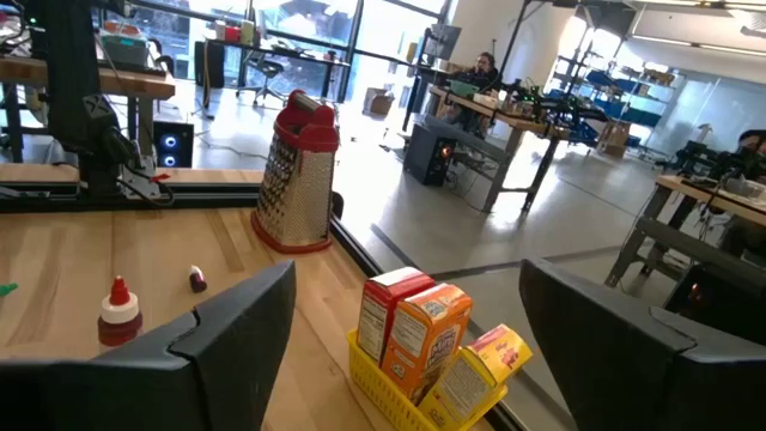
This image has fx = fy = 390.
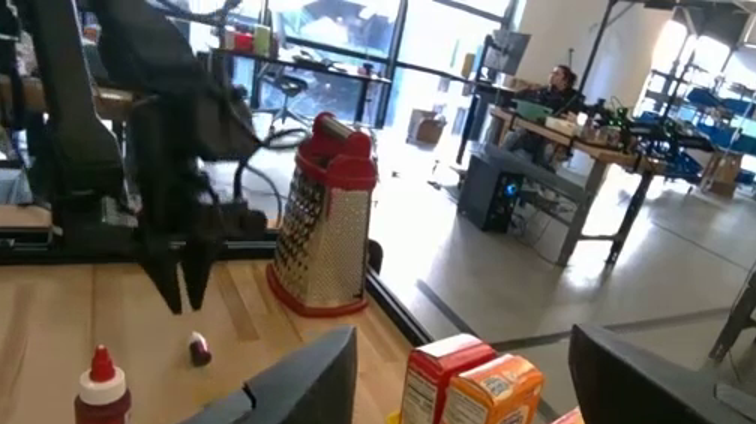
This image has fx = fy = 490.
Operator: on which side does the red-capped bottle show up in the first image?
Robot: left
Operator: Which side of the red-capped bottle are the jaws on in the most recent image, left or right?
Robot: right
